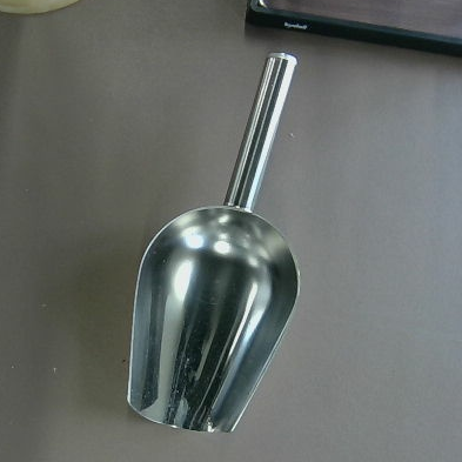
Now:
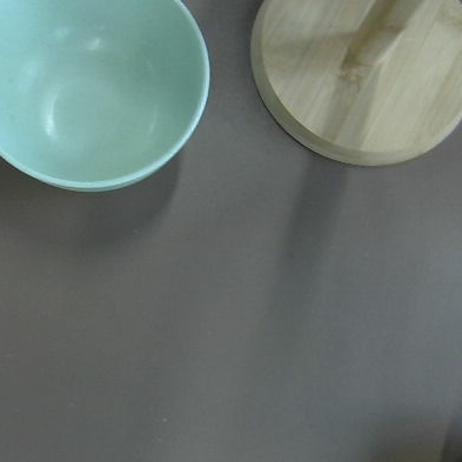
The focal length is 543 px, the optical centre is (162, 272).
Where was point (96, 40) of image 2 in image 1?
out of view
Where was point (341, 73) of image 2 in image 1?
out of view
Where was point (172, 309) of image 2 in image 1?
out of view
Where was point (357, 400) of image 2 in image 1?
[57, 228]
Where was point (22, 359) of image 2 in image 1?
out of view
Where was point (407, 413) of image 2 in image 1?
[103, 232]
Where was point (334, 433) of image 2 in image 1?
[40, 261]
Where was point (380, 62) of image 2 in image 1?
out of view
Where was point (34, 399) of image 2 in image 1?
out of view
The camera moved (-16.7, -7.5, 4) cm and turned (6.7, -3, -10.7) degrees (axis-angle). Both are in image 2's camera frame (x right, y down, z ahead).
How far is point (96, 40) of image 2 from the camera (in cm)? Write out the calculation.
In image 1: out of view, so can't triangulate
Estimated depth ≈ 34.2 cm
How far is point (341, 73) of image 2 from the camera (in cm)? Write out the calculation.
In image 1: out of view, so can't triangulate
Estimated depth ≈ 35.3 cm
